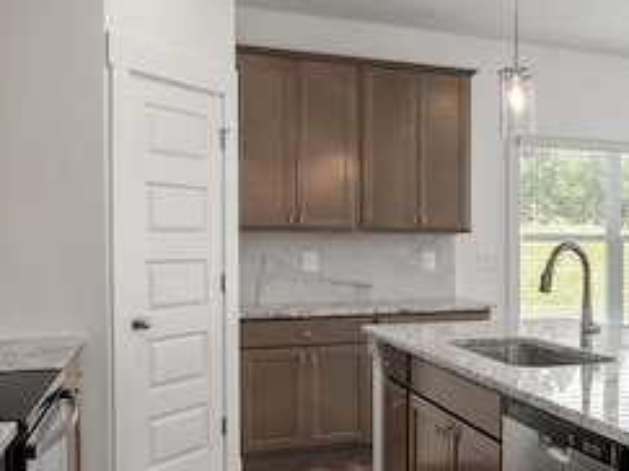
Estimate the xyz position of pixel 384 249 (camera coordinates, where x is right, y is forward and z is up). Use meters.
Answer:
(0.49, 5.29, -0.10)

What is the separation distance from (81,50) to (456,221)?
96.0 inches

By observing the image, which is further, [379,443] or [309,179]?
[309,179]

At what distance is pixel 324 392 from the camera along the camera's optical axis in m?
4.55

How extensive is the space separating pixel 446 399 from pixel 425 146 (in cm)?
265

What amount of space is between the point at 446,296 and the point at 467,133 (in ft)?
3.73

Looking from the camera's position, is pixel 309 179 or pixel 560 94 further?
pixel 560 94

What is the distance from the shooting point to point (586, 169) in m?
5.77

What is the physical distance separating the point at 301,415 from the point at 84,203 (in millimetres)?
1701

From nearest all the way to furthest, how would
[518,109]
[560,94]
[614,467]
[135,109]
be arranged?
[614,467] < [518,109] < [135,109] < [560,94]

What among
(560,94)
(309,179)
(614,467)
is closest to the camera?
(614,467)

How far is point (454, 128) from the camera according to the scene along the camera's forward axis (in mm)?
5056

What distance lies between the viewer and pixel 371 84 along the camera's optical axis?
16.1ft

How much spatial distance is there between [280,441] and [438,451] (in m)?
1.92

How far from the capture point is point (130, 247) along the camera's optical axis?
3718 millimetres

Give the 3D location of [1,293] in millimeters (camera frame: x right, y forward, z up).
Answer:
(-1211, 3535, -240)

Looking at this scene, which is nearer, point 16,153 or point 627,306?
point 16,153

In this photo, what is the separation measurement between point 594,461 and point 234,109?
3.01m

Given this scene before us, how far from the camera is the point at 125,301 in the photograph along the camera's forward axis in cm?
368

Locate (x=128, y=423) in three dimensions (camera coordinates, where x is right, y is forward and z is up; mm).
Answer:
(-772, 3672, -821)

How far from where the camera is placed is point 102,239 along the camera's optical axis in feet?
11.8

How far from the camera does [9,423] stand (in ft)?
6.02

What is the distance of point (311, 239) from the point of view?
5163 millimetres
